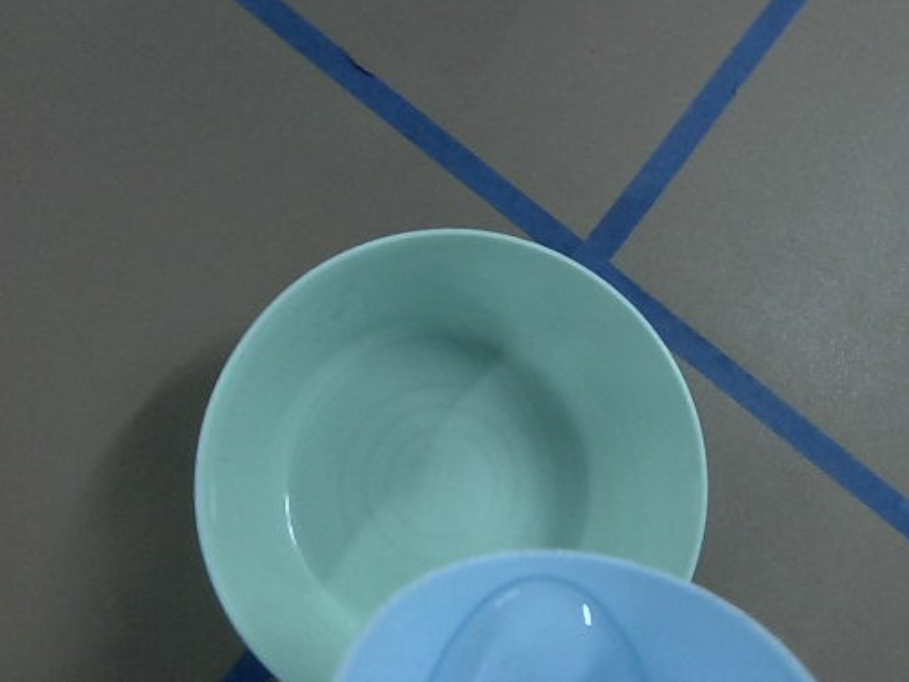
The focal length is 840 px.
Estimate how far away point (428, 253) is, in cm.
21.0
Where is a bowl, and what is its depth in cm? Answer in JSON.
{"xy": [448, 397], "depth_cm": 23.9}
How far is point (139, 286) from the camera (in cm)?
23.8
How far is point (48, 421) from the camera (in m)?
0.227
